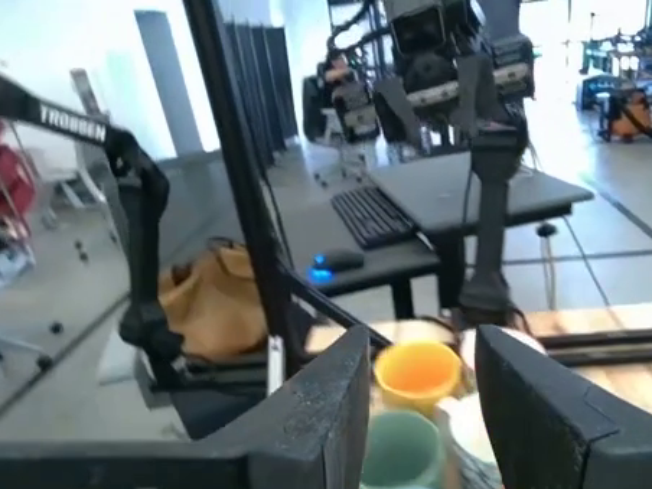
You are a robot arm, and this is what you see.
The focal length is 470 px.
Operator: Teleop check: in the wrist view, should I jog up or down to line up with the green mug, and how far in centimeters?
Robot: 24.9 down
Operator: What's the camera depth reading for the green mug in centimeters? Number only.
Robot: 41.7
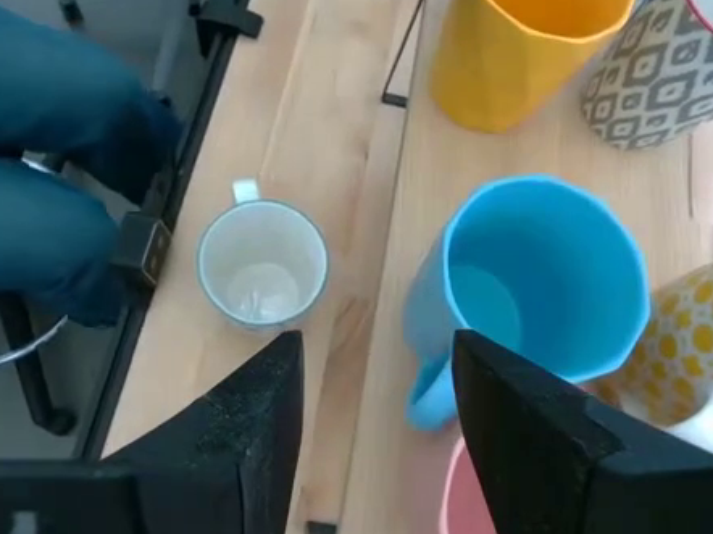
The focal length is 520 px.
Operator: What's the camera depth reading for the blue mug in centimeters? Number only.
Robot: 28.3
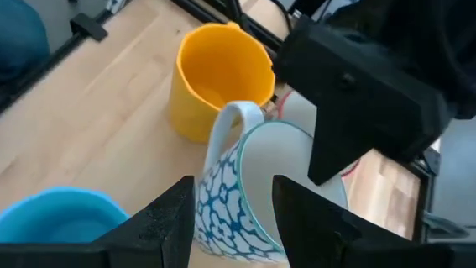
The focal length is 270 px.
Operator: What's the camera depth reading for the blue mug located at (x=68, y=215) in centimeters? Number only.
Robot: 19.9
